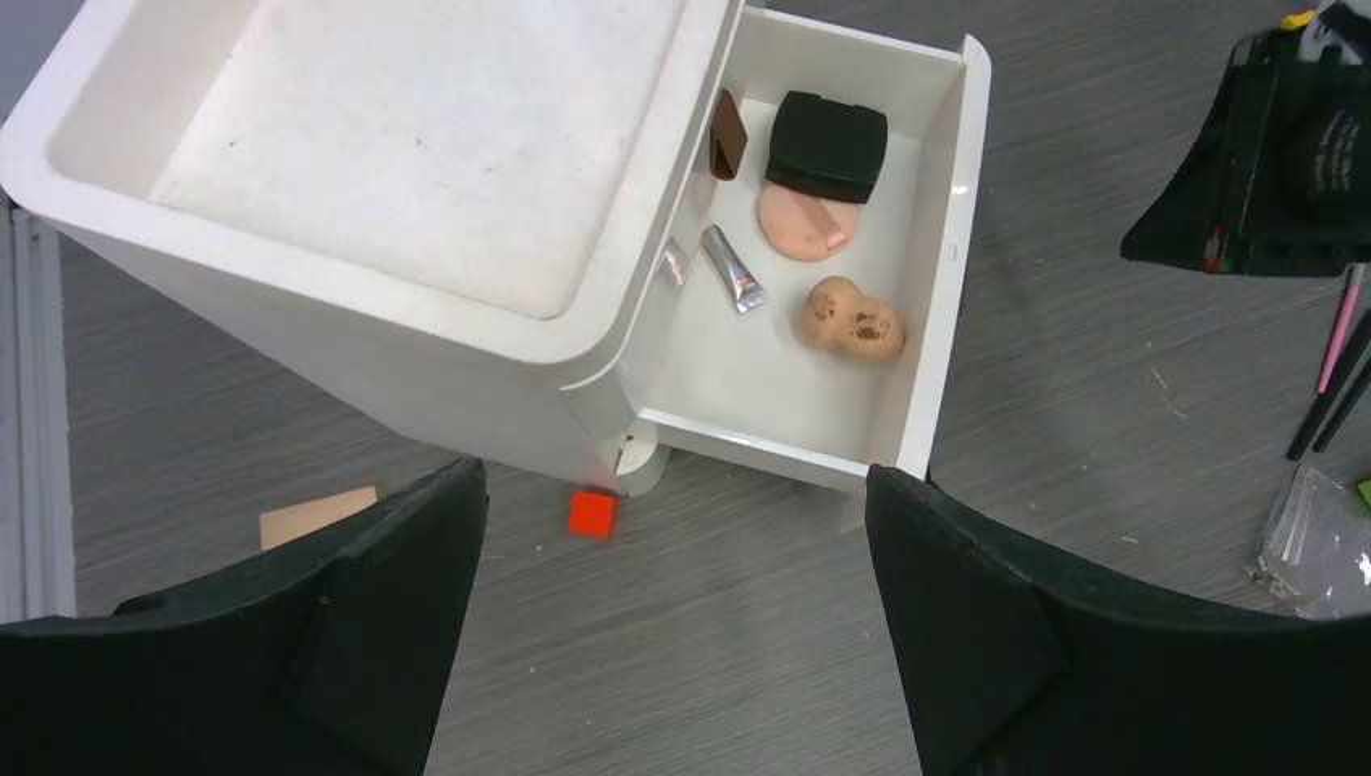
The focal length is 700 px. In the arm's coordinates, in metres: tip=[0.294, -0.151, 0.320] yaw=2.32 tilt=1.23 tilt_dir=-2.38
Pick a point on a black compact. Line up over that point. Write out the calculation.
Black compact: pixel (825, 160)
Spot straight below the gripper: (686, 591)
Gap right in the picture ~ 0.078 m
Gap up in the picture ~ 0.225 m
Picture right, in the arm's axes = (cos(yaw), sin(yaw)) = (cos(2.32), sin(2.32)) = (-0.681, 0.732)
Picture up, in the arm's axes = (-sin(yaw), cos(yaw)) = (-0.732, -0.681)
Move = gap right * picture right + gap up * picture up = 0.078 * (-0.681, 0.732) + 0.225 * (-0.732, -0.681) = (-0.218, -0.096) m
New position = tip + move = (0.294, -0.151) + (-0.218, -0.096) = (0.076, -0.247) m
Distance to move = sqrt((-0.218)**2 + (-0.096)**2) = 0.238 m
Lined up before moving (within 0.02 m)? 0.238 >= 0.02, so no
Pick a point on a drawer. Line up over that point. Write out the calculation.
Drawer: pixel (759, 400)
Spot straight below the gripper: (686, 591)
Gap right in the picture ~ 0.040 m
Gap up in the picture ~ 0.095 m
Picture right, in the arm's axes = (cos(yaw), sin(yaw)) = (cos(2.32), sin(2.32)) = (-0.681, 0.732)
Picture up, in the arm's axes = (-sin(yaw), cos(yaw)) = (-0.732, -0.681)
Move = gap right * picture right + gap up * picture up = 0.040 * (-0.681, 0.732) + 0.095 * (-0.732, -0.681) = (-0.097, -0.035) m
New position = tip + move = (0.294, -0.151) + (-0.097, -0.035) = (0.197, -0.186) m
Distance to move = sqrt((-0.097)**2 + (-0.035)**2) = 0.103 m
Lined up before moving (within 0.02 m)? 0.103 >= 0.02, so no
